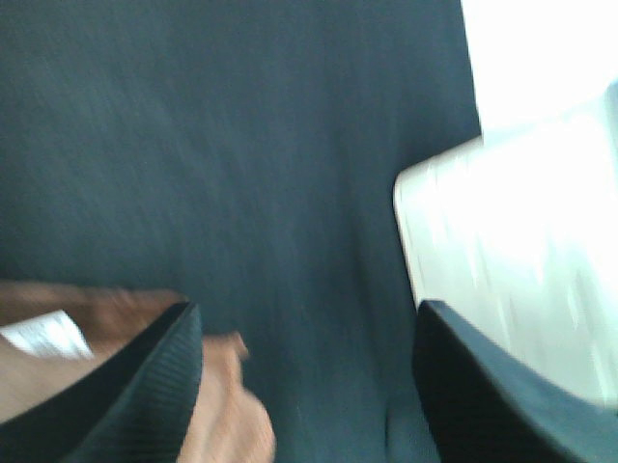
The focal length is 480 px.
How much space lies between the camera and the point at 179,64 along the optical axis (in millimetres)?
314

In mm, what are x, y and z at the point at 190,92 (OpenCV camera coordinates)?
(-77, -78, 316)

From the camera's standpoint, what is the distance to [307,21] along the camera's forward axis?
1.431ft

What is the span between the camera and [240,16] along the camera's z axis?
0.37 metres

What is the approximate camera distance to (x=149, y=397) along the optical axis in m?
0.08

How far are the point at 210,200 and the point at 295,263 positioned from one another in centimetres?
8.3

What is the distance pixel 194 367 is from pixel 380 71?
1.508ft

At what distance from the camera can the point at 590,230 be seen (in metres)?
0.30

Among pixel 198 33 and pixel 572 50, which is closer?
pixel 198 33

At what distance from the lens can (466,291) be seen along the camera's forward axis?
385 mm

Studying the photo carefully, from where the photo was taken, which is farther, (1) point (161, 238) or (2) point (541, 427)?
(1) point (161, 238)

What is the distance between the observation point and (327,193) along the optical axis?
0.40 metres

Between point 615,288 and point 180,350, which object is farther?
point 615,288

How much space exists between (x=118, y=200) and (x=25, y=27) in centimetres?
9.8

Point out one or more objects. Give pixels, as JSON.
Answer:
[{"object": "towel", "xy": [227, 424]}]

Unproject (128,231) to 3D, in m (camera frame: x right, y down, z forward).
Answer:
(-0.097, 0.012, 0.260)

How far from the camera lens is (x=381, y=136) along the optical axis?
488mm

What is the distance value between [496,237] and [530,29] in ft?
1.22
